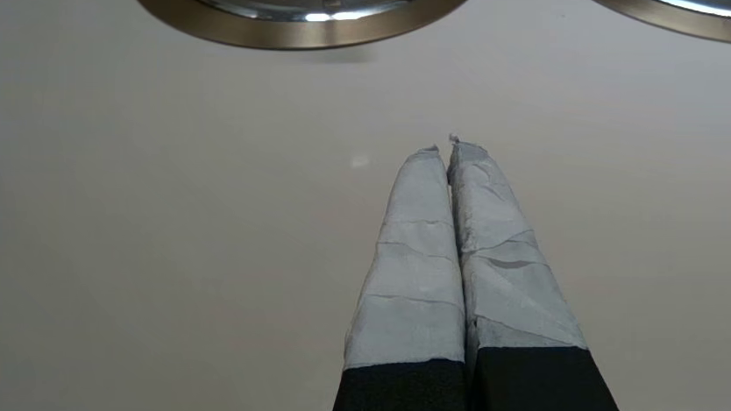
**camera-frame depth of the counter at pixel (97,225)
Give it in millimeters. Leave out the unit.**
310

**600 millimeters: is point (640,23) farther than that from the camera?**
Nope

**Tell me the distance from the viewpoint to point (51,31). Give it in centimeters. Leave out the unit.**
42.7

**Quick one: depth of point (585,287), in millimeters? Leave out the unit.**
278

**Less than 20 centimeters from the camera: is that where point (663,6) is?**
Nope

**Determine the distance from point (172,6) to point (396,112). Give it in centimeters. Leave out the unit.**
20.8

